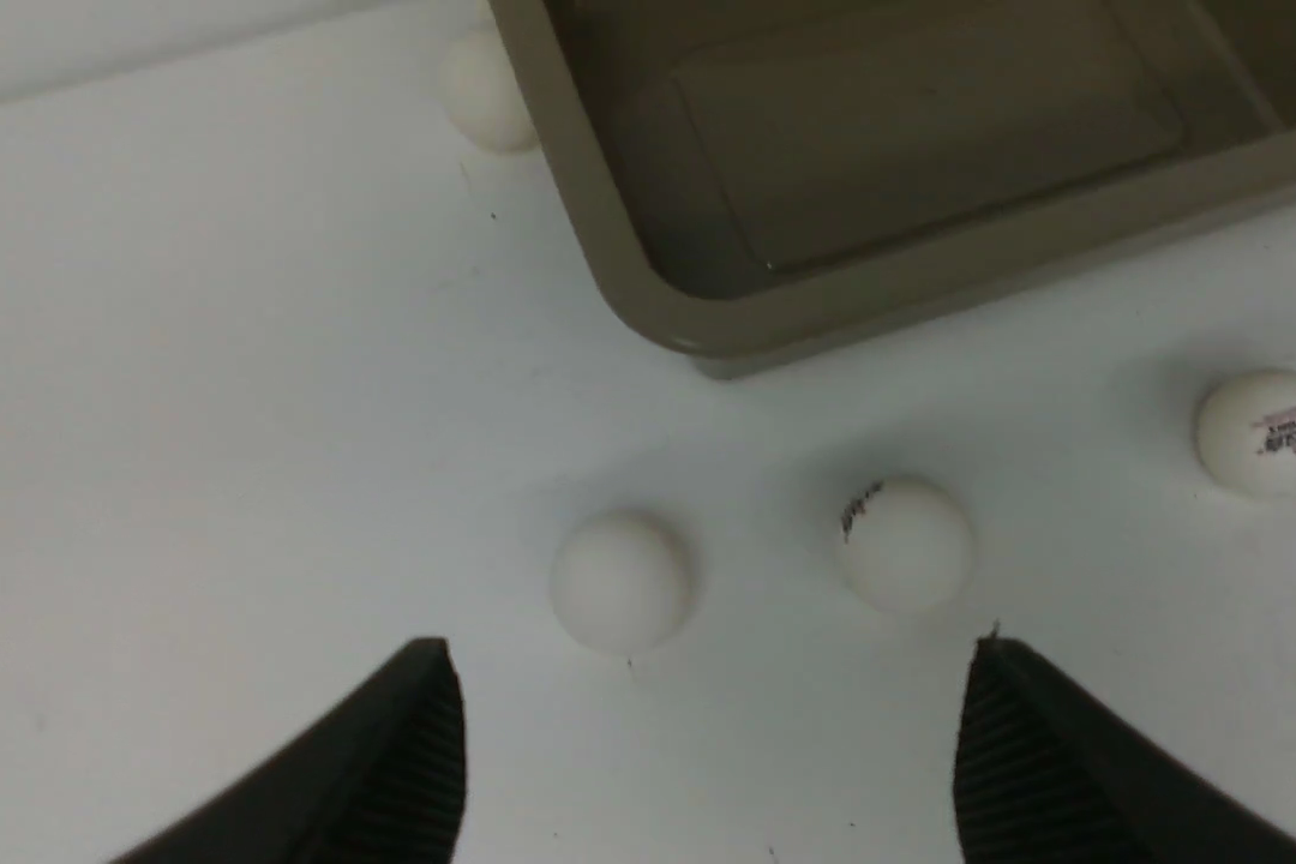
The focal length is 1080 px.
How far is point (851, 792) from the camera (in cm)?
30.9
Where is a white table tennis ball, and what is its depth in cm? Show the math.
Pixel: (1266, 430)
Endpoints: (1256, 372), (1280, 494)
Size in the image = sqrt((1280 - 1256)**2 + (494 - 372)**2) = 124 px
Physical size ~ 3.9 cm
Distance from the camera = focal length * physical size / size in the image = 1080 * 3.9 / 124 = 34.0 cm
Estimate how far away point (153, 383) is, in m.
0.355
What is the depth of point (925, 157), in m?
0.399
